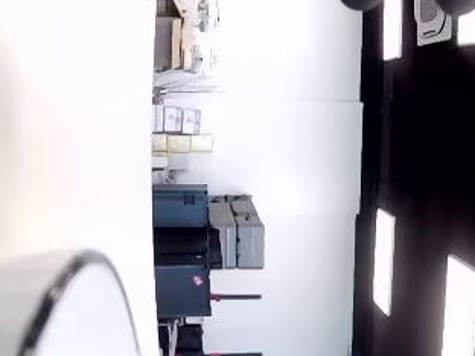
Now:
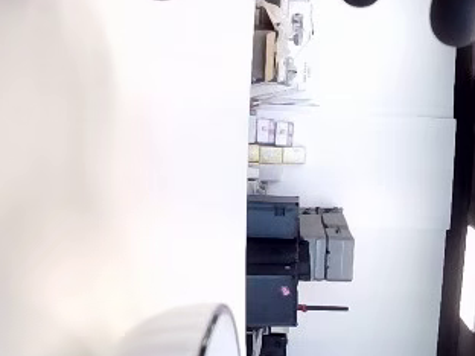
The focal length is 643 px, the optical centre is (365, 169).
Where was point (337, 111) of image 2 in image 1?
[243, 97]
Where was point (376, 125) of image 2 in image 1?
[283, 110]
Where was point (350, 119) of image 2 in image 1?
[257, 105]
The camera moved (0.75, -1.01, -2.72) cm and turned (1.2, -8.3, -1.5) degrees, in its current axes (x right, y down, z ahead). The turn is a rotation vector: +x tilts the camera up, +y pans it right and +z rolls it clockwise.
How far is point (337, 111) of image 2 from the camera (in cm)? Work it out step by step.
In image 1: (243, 97)
Lens distortion: small
With the camera's turn undone = (243, 97) rotated by (-1.2, 8.3, 1.5) degrees = (339, 110)
Disparity in x = 339 - 337 = 2 px, too small to triangulate
Depth by eye ≈ 323.2 cm
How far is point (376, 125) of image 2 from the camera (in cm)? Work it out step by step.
In image 1: (283, 110)
Lens distortion: small
With the camera's turn undone = (283, 110) rotated by (-1.2, 8.3, 1.5) degrees = (378, 123)
Disparity in x = 378 - 376 = 2 px, too small to triangulate
Depth by eye ≈ 326.0 cm
